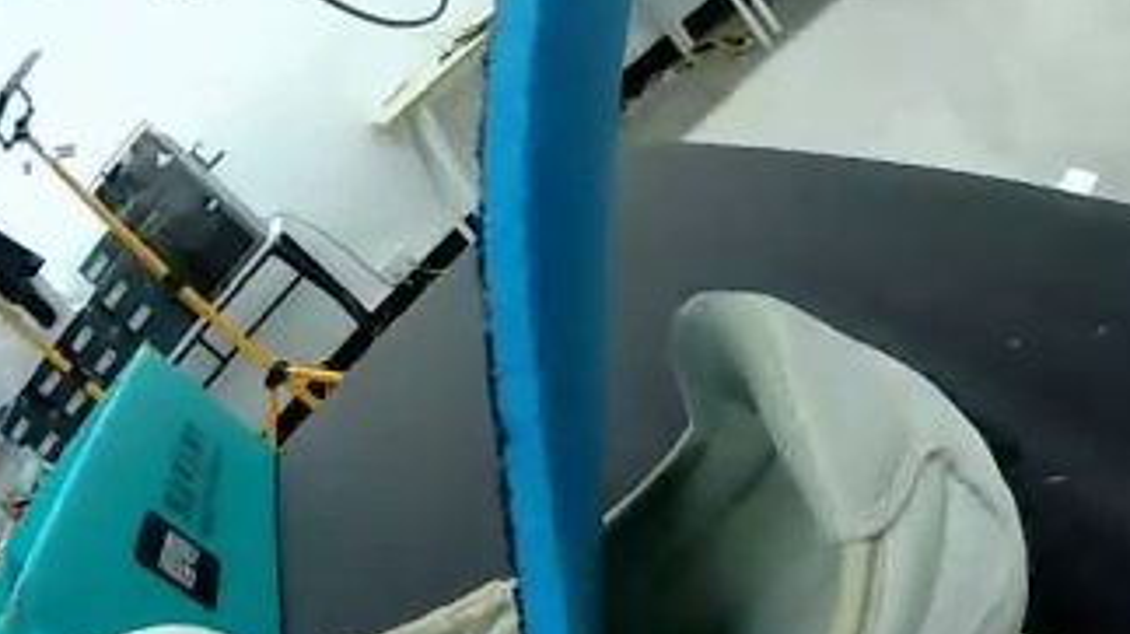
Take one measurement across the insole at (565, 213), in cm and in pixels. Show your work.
Real size ≈ 1.5 cm
Edges: (481, 206), (614, 217)
Size in pixels = sqrt((614 - 481)^2 + (217 - 206)^2) = 133 px
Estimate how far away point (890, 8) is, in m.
2.13
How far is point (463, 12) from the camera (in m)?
2.70
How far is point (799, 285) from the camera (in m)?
0.30
